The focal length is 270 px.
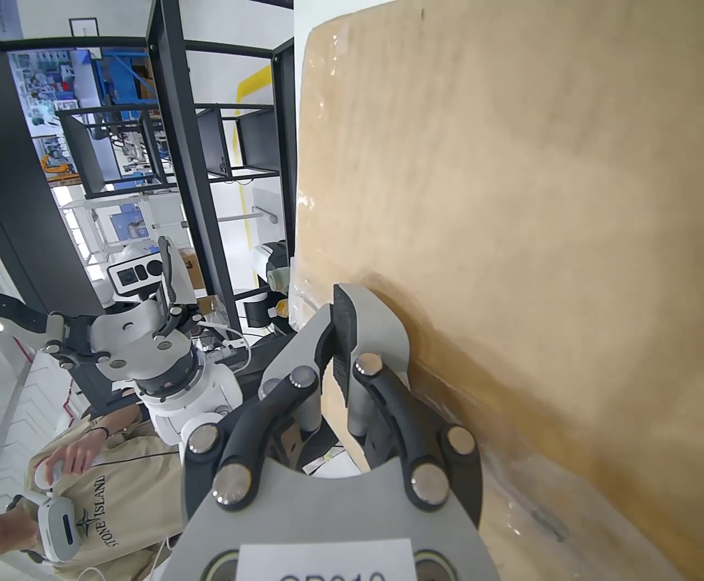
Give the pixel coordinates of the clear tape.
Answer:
(304, 203)

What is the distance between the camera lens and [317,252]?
5.58 inches

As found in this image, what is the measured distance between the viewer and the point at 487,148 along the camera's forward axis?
63 millimetres

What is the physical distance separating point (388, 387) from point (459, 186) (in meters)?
0.06

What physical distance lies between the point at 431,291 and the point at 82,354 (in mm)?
259

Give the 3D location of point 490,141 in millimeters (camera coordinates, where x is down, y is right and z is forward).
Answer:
(-35, 35, 62)

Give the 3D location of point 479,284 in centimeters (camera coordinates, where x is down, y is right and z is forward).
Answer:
(-0.1, 3.8, 7.5)

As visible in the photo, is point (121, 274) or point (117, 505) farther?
point (117, 505)

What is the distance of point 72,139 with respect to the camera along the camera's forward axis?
1.01m

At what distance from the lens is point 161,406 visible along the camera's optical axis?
0.893 feet

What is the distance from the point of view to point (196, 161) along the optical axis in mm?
479

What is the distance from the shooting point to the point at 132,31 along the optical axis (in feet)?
7.01

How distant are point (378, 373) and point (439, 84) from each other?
0.08m

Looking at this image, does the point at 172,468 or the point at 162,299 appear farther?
the point at 172,468

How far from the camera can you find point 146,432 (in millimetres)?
722

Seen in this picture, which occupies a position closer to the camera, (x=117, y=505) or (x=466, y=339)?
(x=466, y=339)

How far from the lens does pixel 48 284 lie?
471 millimetres

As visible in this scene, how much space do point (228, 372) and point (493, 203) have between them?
0.36 m
